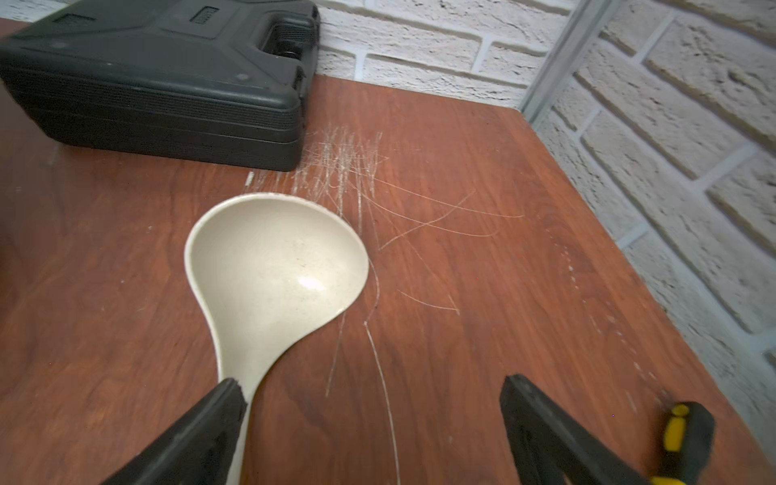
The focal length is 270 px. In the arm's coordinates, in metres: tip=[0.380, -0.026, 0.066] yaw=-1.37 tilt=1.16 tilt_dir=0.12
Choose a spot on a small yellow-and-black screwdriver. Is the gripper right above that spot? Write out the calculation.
Small yellow-and-black screwdriver: pixel (680, 429)
Where the gripper would land: (357, 418)
Offset right in the picture ~ 0.195 m
Offset up in the picture ~ 0.002 m
Picture right, in the arm's axes = (cos(yaw), sin(yaw)) = (cos(-1.37), sin(-1.37)) = (0.199, -0.980)
Picture up, in the arm's axes = (-sin(yaw), cos(yaw)) = (0.980, 0.199)
Move = offset right * picture right + offset up * picture up = 0.195 * (0.199, -0.980) + 0.002 * (0.980, 0.199) = (0.041, -0.191) m
Target = tip + move = (0.380, -0.026) + (0.041, -0.191) = (0.421, -0.217) m
Length of the move = sqrt(0.041**2 + (-0.191)**2) = 0.195 m
Lined up (within 0.02 m)? 0.195 >= 0.02, so no
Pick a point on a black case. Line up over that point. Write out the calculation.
Black case: pixel (160, 84)
Where the gripper would land: (357, 418)
Offset right in the picture ~ -0.144 m
Offset up in the picture ~ 0.162 m
Picture right, in the arm's axes = (cos(yaw), sin(yaw)) = (cos(-1.37), sin(-1.37)) = (0.199, -0.980)
Picture up, in the arm's axes = (-sin(yaw), cos(yaw)) = (0.980, 0.199)
Move = offset right * picture right + offset up * picture up = -0.144 * (0.199, -0.980) + 0.162 * (0.980, 0.199) = (0.130, 0.173) m
Target = tip + move = (0.380, -0.026) + (0.130, 0.173) = (0.510, 0.147) m
Length of the move = sqrt(0.130**2 + 0.173**2) = 0.216 m
Lined up before the move (within 0.02 m)? 0.216 >= 0.02, so no
